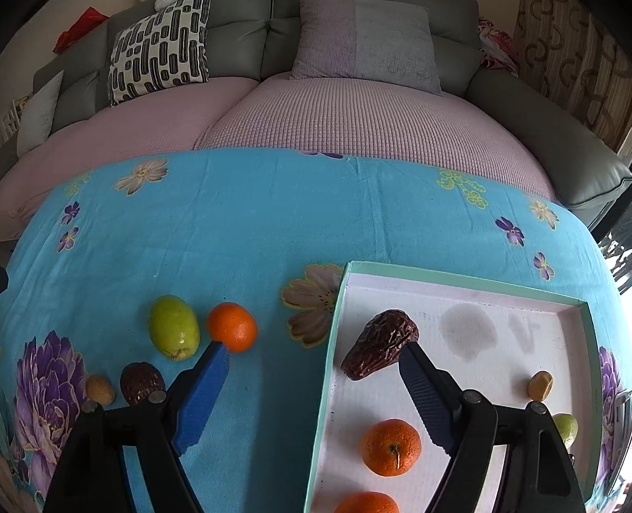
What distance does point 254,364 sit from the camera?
6.50 inches

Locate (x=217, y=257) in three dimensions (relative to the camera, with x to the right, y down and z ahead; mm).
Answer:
(-88, 0, 219)

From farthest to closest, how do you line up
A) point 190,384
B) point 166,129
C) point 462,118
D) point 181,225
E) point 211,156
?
point 462,118 → point 166,129 → point 211,156 → point 181,225 → point 190,384

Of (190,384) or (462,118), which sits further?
(462,118)

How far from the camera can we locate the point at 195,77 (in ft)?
1.878

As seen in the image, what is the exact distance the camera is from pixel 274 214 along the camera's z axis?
0.823ft

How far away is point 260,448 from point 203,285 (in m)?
0.137

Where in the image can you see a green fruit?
[567, 426]

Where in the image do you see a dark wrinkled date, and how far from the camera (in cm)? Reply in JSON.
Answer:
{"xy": [379, 338], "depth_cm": 15.0}

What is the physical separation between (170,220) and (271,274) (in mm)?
133

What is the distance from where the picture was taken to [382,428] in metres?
0.120

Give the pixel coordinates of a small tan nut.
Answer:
(540, 385)

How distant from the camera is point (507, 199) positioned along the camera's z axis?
298 millimetres

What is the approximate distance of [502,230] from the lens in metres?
0.257

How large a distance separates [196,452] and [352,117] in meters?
0.486

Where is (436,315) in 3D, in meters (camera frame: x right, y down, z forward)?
(0.098, 0.046, 0.188)

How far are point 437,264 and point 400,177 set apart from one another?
0.129 meters

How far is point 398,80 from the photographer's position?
1.760ft

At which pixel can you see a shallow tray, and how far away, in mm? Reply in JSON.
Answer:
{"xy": [460, 278], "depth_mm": 179}

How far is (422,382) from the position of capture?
8.5 cm

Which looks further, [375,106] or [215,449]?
[375,106]
